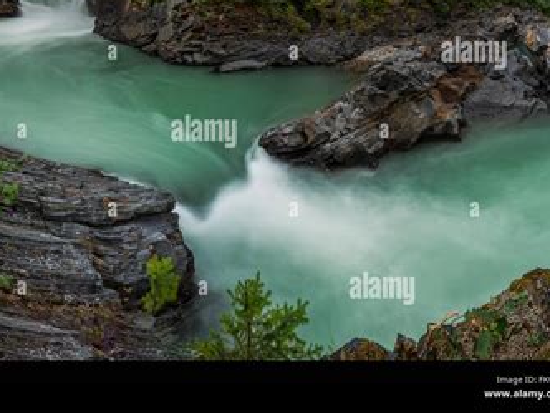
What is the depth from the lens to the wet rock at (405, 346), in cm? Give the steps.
Edges: (402, 334), (402, 360)
Real size parallel to the image plane ≈ 27.8 cm
Apparent size = 360 − 334 = 26 px
Focal length ≈ 650 px
Distance from the camera = focal length × real size ÷ apparent size = 650 × 27.8 ÷ 26 = 695.0 cm
